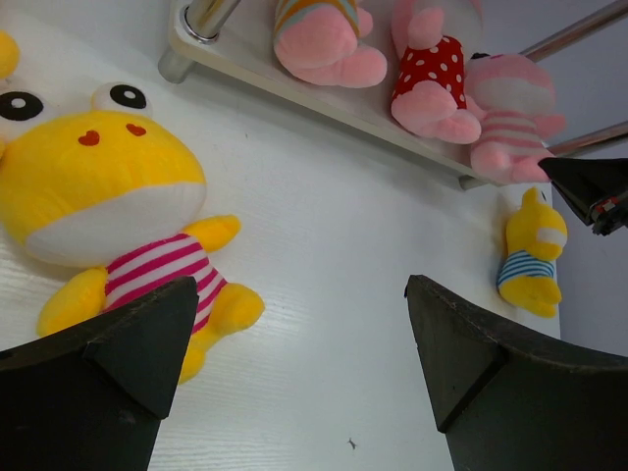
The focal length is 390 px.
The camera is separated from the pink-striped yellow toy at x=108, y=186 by twenty-one centimetres.
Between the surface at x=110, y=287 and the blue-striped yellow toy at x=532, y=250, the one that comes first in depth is the surface at x=110, y=287.
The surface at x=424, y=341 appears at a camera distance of thirteen centimetres.
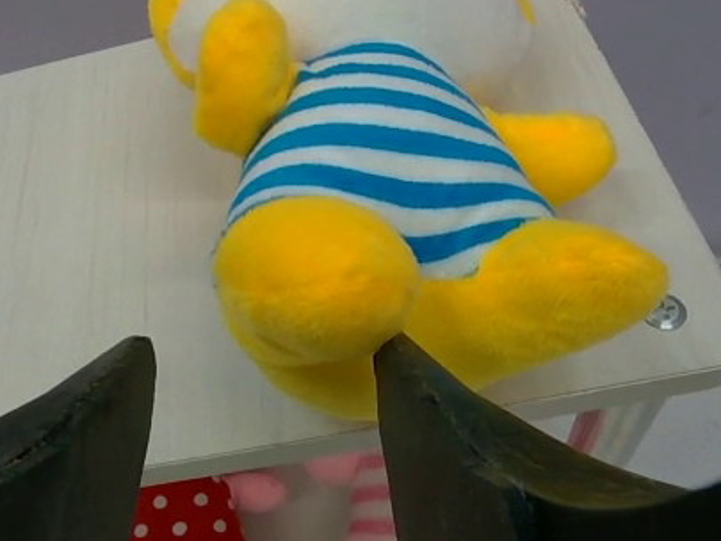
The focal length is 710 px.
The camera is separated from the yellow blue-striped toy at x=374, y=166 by fifteen centimetres.
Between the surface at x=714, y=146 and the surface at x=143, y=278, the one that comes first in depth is the surface at x=143, y=278.
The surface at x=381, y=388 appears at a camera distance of fourteen centimetres.
